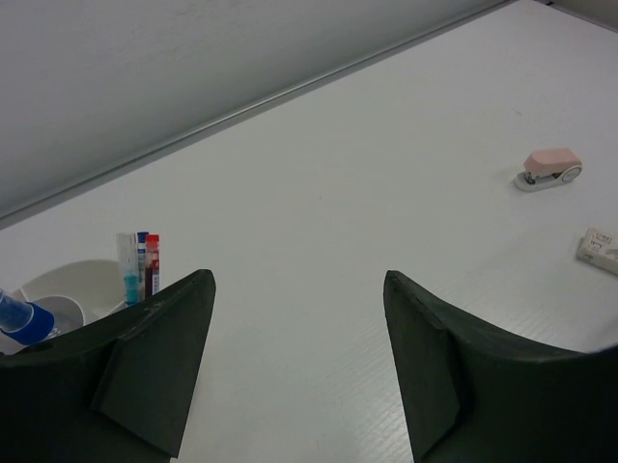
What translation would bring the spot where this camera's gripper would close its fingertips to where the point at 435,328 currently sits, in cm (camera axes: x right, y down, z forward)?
(3.4, 0.5, -6.3)

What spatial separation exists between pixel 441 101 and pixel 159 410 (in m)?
0.526

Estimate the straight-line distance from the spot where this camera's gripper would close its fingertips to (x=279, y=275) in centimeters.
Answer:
23.1

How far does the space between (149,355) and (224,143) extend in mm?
438

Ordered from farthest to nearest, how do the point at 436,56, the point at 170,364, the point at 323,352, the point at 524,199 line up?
the point at 436,56 > the point at 524,199 > the point at 323,352 > the point at 170,364

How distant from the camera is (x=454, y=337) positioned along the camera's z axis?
0.078m

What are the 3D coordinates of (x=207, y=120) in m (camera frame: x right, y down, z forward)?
(-0.153, -0.170, 0.550)

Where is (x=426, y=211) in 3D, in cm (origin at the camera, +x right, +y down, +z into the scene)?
(12.4, -2.7, 41.0)

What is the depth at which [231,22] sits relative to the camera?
1.603 ft

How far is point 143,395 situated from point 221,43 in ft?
1.678

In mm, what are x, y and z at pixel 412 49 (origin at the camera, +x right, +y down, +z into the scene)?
(161, -298, 598)

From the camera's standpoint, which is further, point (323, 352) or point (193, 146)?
point (193, 146)

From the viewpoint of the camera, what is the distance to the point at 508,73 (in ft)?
1.788

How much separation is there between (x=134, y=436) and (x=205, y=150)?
446 mm

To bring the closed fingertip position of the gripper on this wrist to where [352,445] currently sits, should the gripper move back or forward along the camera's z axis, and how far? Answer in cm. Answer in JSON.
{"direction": "forward", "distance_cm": 13.7}

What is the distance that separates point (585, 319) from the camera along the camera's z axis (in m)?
0.328

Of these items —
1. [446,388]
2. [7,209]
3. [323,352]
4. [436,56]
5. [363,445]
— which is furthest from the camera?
[436,56]

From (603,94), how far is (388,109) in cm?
29.0

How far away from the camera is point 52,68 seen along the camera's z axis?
1.371ft

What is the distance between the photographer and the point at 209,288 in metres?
0.145

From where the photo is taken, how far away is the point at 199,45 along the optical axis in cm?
48.6

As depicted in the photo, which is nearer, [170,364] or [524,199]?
[170,364]

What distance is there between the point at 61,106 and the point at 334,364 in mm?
432

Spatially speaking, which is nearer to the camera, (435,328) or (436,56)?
(435,328)

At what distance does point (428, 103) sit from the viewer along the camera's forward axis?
1.694ft

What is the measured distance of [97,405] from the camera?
70 mm

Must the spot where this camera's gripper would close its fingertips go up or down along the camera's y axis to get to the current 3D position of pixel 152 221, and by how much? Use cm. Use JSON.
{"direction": "up", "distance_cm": 3.4}
